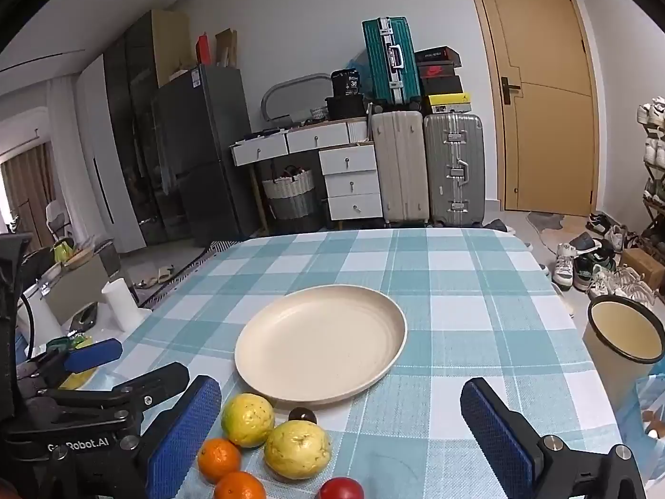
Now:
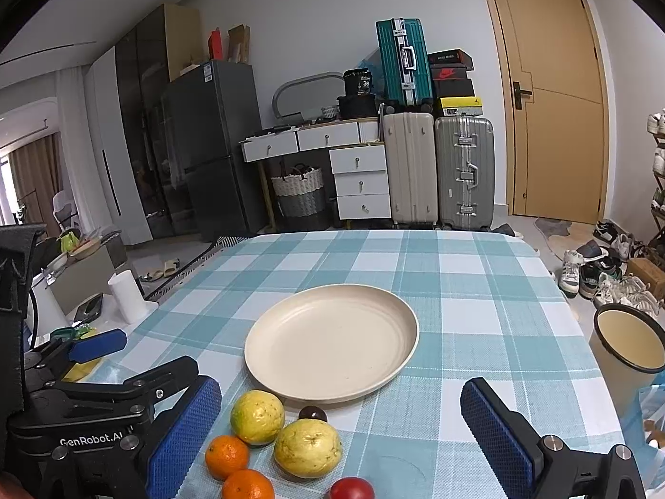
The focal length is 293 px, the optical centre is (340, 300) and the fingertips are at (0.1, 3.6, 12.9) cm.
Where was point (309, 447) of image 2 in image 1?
[298, 449]
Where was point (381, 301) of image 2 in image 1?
[370, 300]
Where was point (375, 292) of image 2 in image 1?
[363, 292]
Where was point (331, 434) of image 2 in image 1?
[319, 435]
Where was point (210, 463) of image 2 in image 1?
[202, 466]
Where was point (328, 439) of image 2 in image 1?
[316, 440]
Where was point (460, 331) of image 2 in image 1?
[449, 328]
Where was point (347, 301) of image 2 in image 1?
[336, 302]
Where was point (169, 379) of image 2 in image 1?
[158, 385]
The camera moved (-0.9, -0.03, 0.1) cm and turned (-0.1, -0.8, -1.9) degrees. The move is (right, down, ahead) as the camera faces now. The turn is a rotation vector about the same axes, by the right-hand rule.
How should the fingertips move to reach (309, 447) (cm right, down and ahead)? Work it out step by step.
In image 1: (298, 449)
Lens distortion: too large to triangulate
Estimated depth ≈ 18.4 cm
Right of the camera ≈ -2.1 cm
Down from the camera ≈ 10.2 cm
From the fingertips = (right, down, depth) - fingertips = (-2.1, 10.2, 18.4) - (0.1, 3.6, 12.9) = (-2.2, 6.6, 5.5) cm
Is that point where the fingertips would close? no
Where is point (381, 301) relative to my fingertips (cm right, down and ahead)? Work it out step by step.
In image 1: (370, 300)
Lens distortion: small
Without the rotation = (370, 300) rotated by (0.1, 0.8, 1.9) degrees = (374, 301)
Shift in x = 374 - 381 = -7 px, too small to triangulate
Estimated depth ≈ 36.9 cm
Right of the camera = (x - centre x) × depth / focal length = (381 - 340) × 36.9 / 293 = 5.2 cm
Down from the camera = (y - centre y) × depth / focal length = (301 - 300) × 36.9 / 293 = 0.1 cm
From the fingertips = (right, down, depth) - fingertips = (5.2, 0.1, 36.9) - (0.1, 3.6, 12.9) = (5.1, -3.5, 24.0) cm
Is that point where the fingertips would close? no
